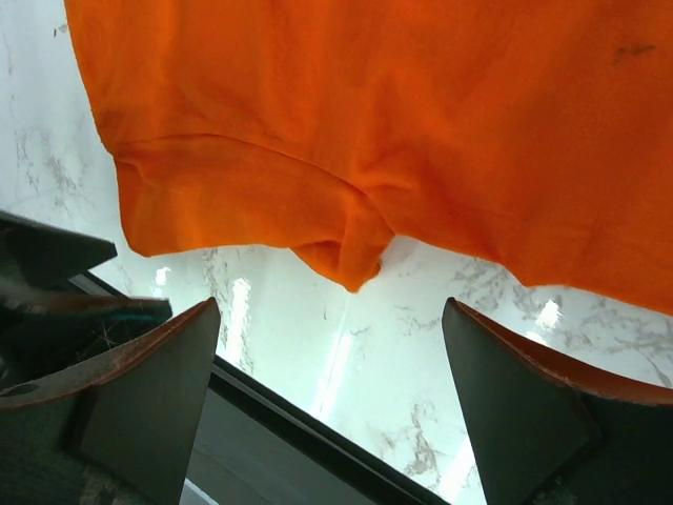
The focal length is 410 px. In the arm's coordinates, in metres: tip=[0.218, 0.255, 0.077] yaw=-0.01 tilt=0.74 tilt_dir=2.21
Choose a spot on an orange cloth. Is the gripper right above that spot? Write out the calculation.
Orange cloth: at (498, 132)
Going straight down, the gripper lands at: (394, 259)
Offset right in the image ≈ 0.042 m
Offset up in the image ≈ 0.061 m
Image right, in the arm's axes = (cos(yaw), sin(yaw)) = (cos(-0.01), sin(-0.01)) = (1.000, -0.010)
Image up, in the arm's axes = (-sin(yaw), cos(yaw)) = (0.010, 1.000)
Move = offset right · image right + offset up · image up = 0.042 · (1.000, -0.010) + 0.061 · (0.010, 1.000) = (0.043, 0.061) m
Target = tip + move = (0.218, 0.255) + (0.043, 0.061) = (0.261, 0.316) m
Length of the move = √(0.043² + 0.061²) = 0.075 m
Lined up (within 0.02 m)? 0.075 ≥ 0.02, so no
